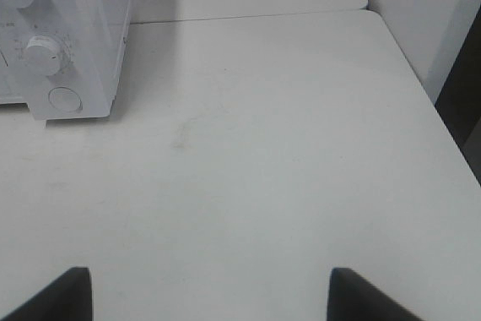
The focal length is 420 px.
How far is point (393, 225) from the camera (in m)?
0.41
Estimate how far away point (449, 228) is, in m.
0.41
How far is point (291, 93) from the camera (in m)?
0.56
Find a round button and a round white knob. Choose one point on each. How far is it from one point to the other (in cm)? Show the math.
Round button: pixel (65, 99), depth: about 49.4 cm
Round white knob: pixel (45, 55), depth: about 43.1 cm
Gap across the image: about 3.1 cm
Depth gap = 49.4 - 43.1 = 6.3 cm
Total distance = sqrt(gap across the image^2 + depth gap^2) = sqrt(3.1^2 + 6.3^2) = 7.0 cm
